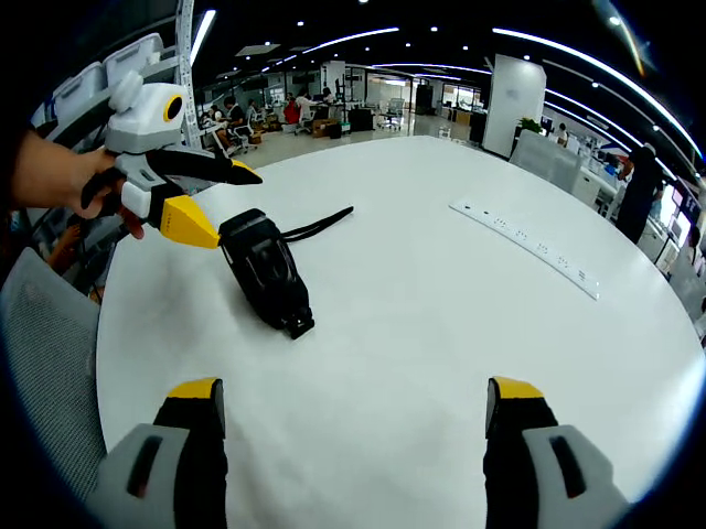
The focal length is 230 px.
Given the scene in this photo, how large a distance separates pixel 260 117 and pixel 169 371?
6377mm

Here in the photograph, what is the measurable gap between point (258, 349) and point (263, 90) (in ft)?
22.282

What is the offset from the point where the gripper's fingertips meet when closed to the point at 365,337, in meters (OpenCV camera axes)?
(0.004, -0.009, 0.060)

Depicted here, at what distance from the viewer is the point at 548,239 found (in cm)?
30.0

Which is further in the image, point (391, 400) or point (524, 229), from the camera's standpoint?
point (524, 229)

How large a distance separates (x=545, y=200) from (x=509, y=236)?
328 mm

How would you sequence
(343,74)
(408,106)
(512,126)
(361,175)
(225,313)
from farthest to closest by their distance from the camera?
(408,106), (343,74), (512,126), (361,175), (225,313)

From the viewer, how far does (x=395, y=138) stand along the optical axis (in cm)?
77.9

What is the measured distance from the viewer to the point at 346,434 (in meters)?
0.129

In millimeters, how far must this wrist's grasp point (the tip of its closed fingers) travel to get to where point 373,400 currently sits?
36

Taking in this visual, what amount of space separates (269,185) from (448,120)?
620.7 cm

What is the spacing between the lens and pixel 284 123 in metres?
4.272

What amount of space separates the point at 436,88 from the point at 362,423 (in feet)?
22.511

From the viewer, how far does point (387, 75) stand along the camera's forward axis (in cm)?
424.3

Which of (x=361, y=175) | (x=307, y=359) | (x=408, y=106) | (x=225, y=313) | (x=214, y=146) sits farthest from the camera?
(x=408, y=106)

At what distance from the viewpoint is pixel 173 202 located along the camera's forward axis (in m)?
0.113

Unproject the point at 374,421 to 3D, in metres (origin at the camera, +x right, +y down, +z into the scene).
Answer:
(0.012, 0.101, 0.136)

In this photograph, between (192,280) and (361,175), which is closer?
(192,280)

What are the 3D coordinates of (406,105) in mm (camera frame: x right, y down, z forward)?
(1275, -4300, 4710)

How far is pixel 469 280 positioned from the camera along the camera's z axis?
232 millimetres

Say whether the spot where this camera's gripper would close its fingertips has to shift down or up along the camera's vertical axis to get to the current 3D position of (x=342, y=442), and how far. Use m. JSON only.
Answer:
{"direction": "down", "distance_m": 0.050}

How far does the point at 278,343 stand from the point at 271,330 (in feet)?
0.051

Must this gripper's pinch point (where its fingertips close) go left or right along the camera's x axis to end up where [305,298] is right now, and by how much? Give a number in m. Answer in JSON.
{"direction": "left", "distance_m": 0.046}

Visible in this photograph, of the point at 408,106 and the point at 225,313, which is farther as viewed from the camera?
the point at 408,106

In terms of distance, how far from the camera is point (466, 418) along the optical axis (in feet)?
0.432

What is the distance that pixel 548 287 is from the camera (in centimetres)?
22.2

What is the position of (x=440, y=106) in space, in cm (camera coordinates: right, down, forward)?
(219.8, -437.6, 464.0)
